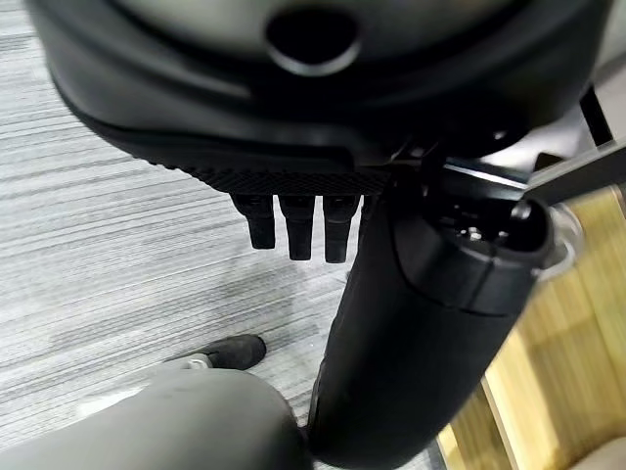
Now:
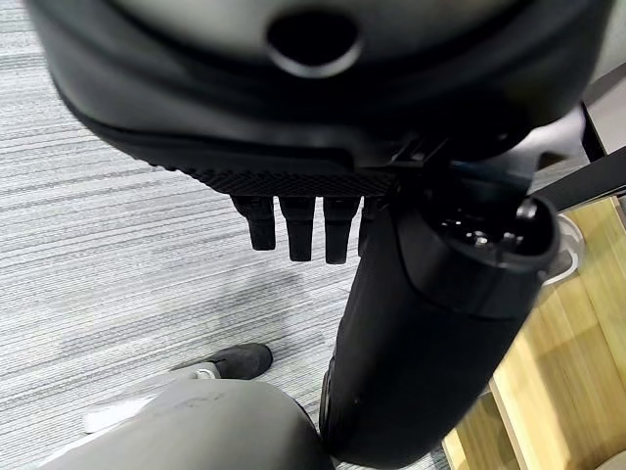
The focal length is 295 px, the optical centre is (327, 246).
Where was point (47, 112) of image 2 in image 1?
[31, 97]
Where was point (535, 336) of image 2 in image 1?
[528, 327]
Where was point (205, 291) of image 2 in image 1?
[197, 282]
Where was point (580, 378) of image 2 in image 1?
[572, 368]
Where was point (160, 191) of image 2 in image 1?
[149, 179]
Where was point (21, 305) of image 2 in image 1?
[9, 298]
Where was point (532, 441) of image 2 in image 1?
[523, 431]
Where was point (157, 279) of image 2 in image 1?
[147, 271]
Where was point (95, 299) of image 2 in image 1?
[84, 292]
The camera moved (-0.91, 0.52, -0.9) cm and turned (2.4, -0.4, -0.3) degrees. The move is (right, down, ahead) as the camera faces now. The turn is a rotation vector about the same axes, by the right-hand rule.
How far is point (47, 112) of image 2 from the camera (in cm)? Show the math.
Match in image 1: (31, 97)
Lens distortion: small
With the camera's turn undone = (31, 97) rotated by (-2.4, 0.4, 0.3) degrees = (42, 112)
Parallax in x = 42 - 47 = -5 px, too small to triangulate
Estimated depth ≈ 52.4 cm
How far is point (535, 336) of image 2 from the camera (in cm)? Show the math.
Match in image 1: (528, 327)
Lens distortion: small
With the camera's turn undone = (528, 327) rotated by (-2.4, 0.4, 0.3) degrees = (533, 342)
Parallax in y = 342 - 336 = 6 px, too small to triangulate
Estimated depth ≈ 39.0 cm
